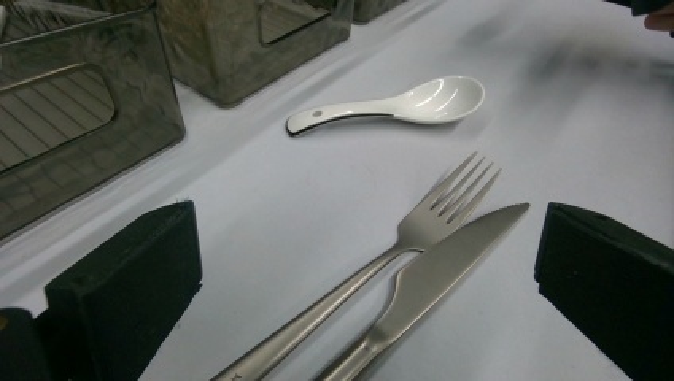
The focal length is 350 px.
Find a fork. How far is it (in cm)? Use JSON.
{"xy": [436, 218], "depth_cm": 18.4}
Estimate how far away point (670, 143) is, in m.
0.250
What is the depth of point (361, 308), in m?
0.149
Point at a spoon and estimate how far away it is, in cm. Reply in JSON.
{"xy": [442, 99], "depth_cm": 24.1}
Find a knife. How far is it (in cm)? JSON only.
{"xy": [426, 278], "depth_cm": 15.9}
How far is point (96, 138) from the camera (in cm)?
16.1
